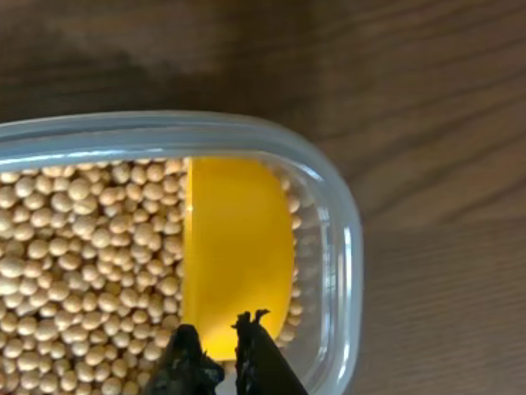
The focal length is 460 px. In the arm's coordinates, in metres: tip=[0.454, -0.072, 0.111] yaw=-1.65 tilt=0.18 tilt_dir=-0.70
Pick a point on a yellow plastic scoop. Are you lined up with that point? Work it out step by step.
Yellow plastic scoop: at (238, 239)
Where the gripper would land: (188, 253)
Gap right in the picture ≈ 0.017 m
Gap up in the picture ≈ 0.004 m
Picture right, in the arm's axes = (cos(yaw), sin(yaw)) = (cos(-1.65), sin(-1.65)) = (-0.079, -0.997)
Picture up, in the arm's axes = (-sin(yaw), cos(yaw)) = (0.997, -0.079)
Move = gap right * picture right + gap up * picture up = 0.017 * (-0.079, -0.997) + 0.004 * (0.997, -0.079) = (0.003, -0.017) m
Target = tip + move = (0.454, -0.072) + (0.003, -0.017) = (0.457, -0.089) m
Length of the move = sqrt(0.003^2 + (-0.017)^2) = 0.017 m
Lined up (within 0.02 m)? 0.017 < 0.02, so yes
